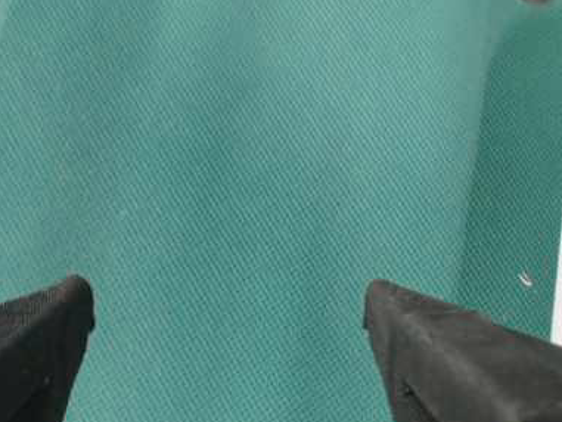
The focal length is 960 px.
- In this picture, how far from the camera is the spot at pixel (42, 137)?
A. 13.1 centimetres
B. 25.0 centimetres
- B
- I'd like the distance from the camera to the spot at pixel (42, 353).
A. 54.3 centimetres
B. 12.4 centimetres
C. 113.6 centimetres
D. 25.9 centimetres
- B
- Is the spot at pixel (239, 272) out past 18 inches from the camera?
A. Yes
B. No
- B
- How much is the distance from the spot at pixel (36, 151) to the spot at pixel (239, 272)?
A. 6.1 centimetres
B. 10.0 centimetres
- A
